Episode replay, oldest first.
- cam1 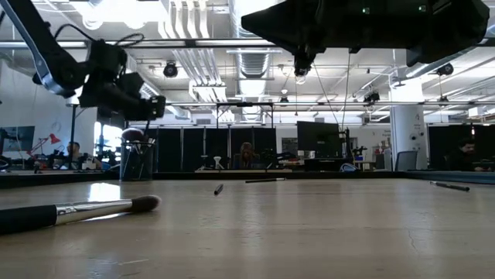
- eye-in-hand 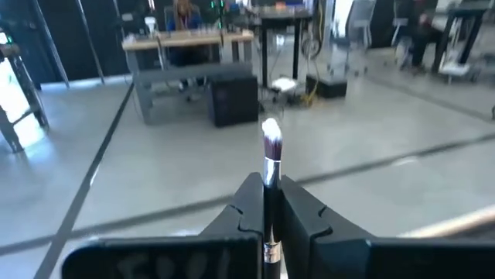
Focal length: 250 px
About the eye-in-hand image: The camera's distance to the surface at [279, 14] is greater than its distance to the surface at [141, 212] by 4 feet.
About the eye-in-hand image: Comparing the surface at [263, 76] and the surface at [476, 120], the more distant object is the surface at [263, 76].
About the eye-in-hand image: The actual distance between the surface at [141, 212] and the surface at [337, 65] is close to 12 feet.
